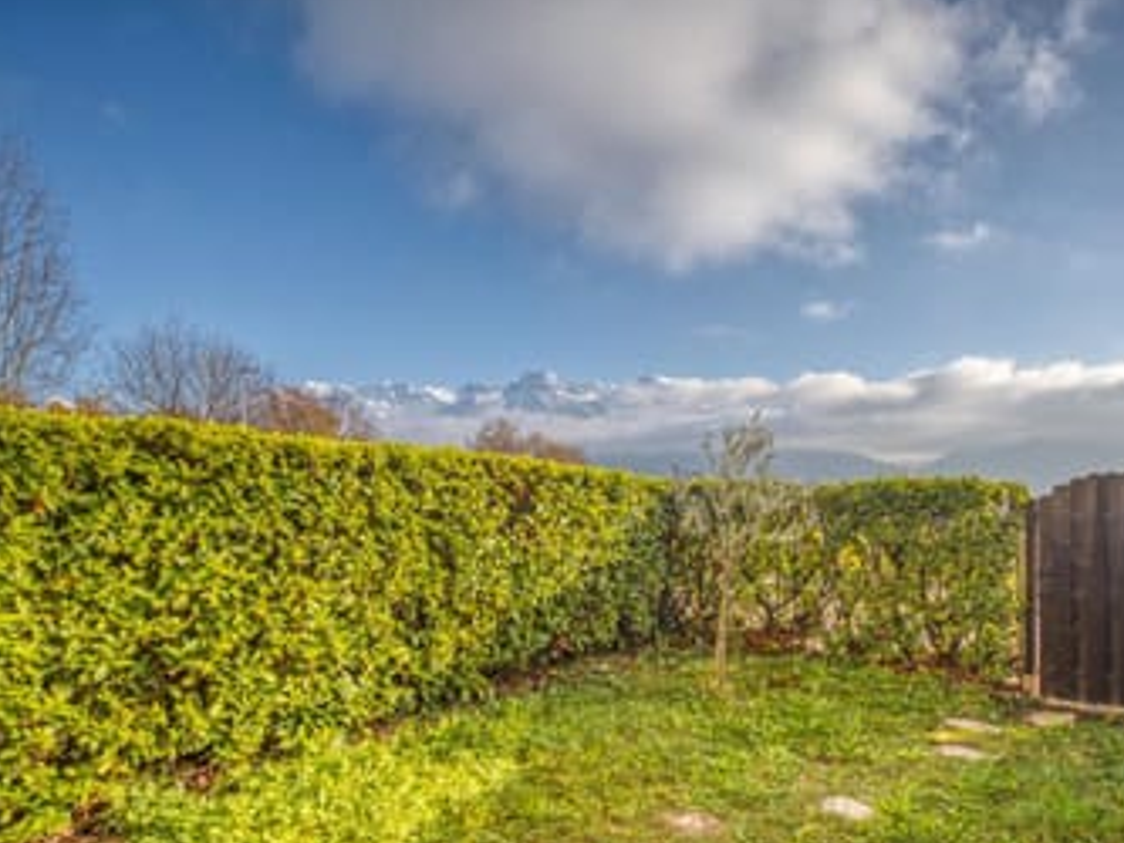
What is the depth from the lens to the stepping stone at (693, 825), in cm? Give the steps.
Edges: (666, 822), (720, 822)
Real span across the view ≈ 27.2 cm
Apparent span = 720 - 666 = 54 px
Focal length ≈ 640 px
Distance from the camera = focal length * real span / apparent span = 640 * 27.2 / 54 = 322.4 cm
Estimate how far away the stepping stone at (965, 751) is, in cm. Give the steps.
Edges: (936, 748), (988, 757)
Real span across the view ≈ 35.6 cm
Apparent span = sqrt((988 - 936)^2 + (757 - 748)^2) = 53 px
Distance from the camera = focal length * real span / apparent span = 640 * 35.6 / 53 = 429.9 cm
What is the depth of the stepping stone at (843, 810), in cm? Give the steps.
Edges: (820, 801), (873, 816)
Real span across the view ≈ 28.9 cm
Apparent span = sqrt((873 - 820)^2 + (816 - 801)^2) = 55 px
Distance from the camera = focal length * real span / apparent span = 640 * 28.9 / 55 = 336.3 cm
